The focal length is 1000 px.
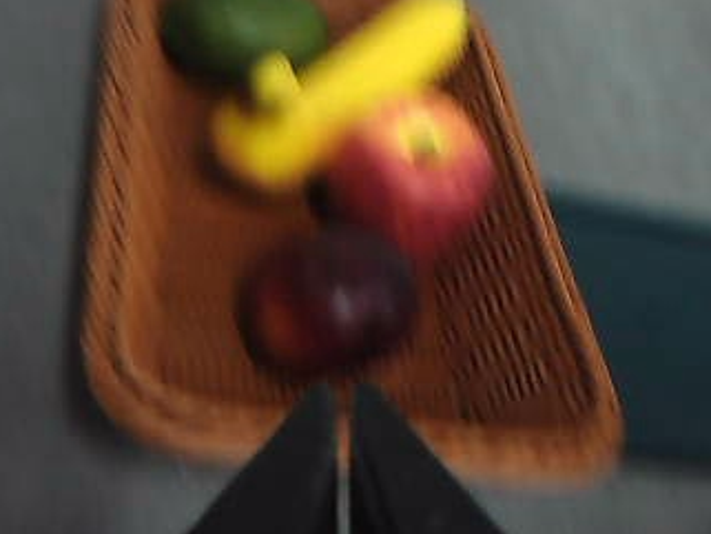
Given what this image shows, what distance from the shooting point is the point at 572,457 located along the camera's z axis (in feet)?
1.17

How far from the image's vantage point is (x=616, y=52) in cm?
69.4

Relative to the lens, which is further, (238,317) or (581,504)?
(581,504)

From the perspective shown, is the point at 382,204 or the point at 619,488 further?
the point at 619,488

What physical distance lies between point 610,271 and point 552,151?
0.297 ft

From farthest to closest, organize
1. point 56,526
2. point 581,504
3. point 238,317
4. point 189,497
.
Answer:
point 581,504 → point 238,317 → point 189,497 → point 56,526

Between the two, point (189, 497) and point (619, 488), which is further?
point (619, 488)

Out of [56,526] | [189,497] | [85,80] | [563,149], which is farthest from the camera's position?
[563,149]

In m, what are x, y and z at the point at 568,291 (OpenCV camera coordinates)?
(0.086, 0.010, 0.411)

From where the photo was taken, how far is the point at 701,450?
0.47 metres

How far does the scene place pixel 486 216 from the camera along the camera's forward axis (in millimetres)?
458

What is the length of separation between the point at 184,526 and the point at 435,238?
150mm

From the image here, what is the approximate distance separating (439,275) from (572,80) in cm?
24.6

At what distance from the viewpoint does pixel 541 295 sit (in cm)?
41.8

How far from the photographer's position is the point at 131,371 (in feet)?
1.01

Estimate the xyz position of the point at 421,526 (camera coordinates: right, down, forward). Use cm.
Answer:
(0.6, 2.2, 9.0)

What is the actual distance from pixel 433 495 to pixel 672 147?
1.925 feet

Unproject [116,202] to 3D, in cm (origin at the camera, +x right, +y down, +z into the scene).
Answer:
(-8.4, -2.3, 35.1)

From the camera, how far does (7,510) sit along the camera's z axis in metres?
0.34

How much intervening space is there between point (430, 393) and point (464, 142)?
0.11 meters

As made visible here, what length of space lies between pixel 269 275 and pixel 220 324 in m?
0.04

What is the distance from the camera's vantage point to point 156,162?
422mm

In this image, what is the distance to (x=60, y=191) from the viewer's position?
42.5cm
